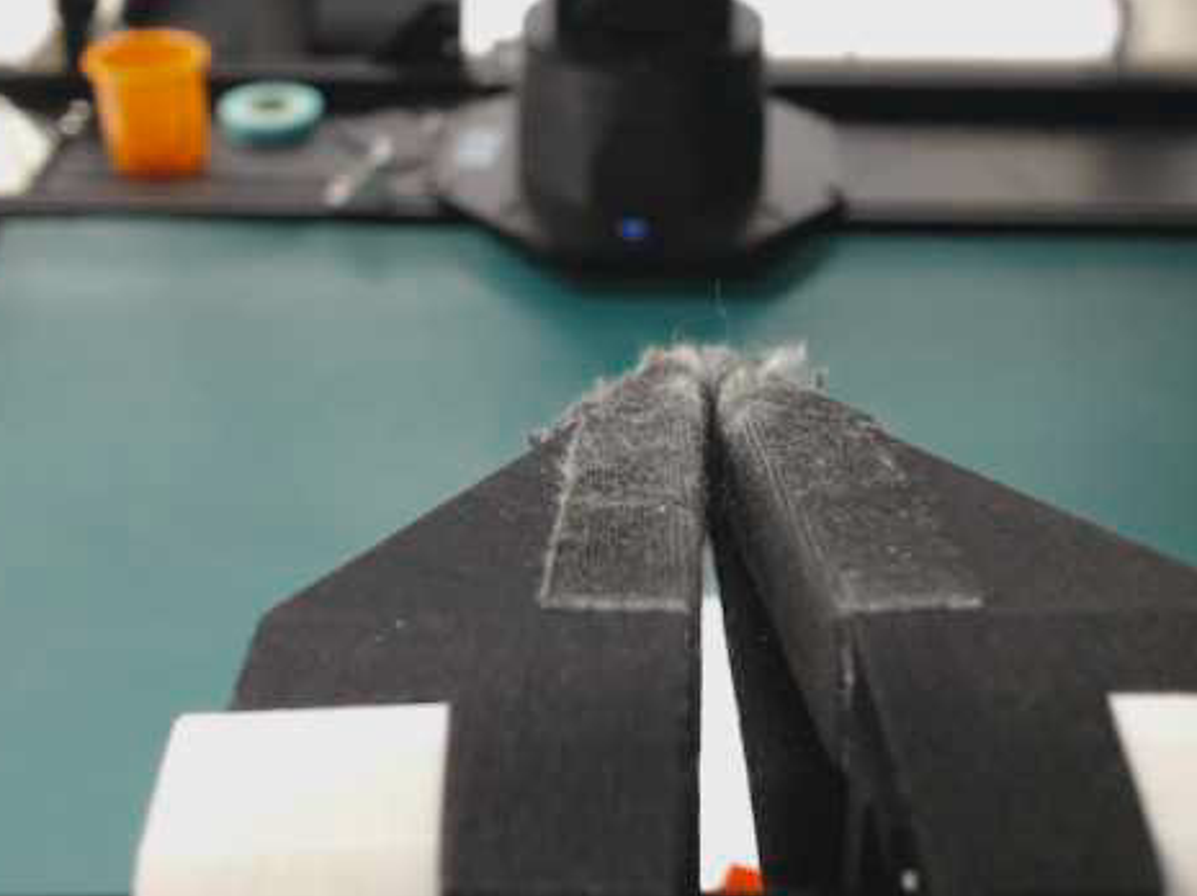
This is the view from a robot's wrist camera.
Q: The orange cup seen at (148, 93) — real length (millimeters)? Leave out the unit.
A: 78
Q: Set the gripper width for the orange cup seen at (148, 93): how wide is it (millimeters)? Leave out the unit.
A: 56
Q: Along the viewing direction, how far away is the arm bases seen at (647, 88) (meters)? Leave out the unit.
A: 0.740
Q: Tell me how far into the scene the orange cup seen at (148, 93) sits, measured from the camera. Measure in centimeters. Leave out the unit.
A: 81.6
